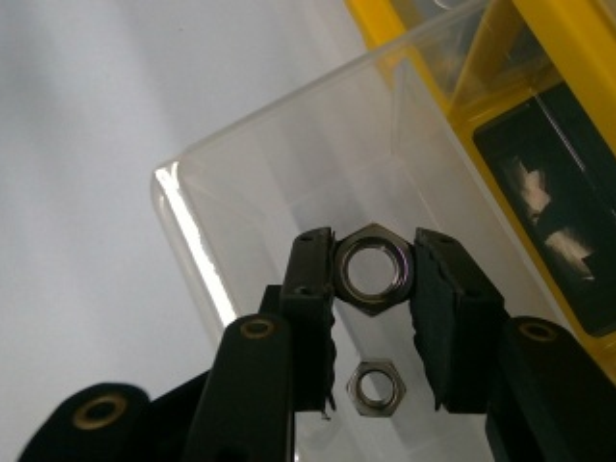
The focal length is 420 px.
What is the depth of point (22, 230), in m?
0.225
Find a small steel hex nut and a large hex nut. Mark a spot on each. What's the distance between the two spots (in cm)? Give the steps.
Small steel hex nut: pixel (372, 409), depth ≈ 15.8 cm
Large hex nut: pixel (372, 237), depth ≈ 11.1 cm
Difference across the image ≈ 6.6 cm
Depth difference = 15.8 - 11.1 = 4.7 cm
Total distance = sqrt(difference across the image^2 + depth difference^2) = sqrt(6.6^2 + 4.7^2) = 8.1 cm
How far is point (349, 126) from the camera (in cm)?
14.4
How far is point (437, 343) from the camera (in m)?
0.083
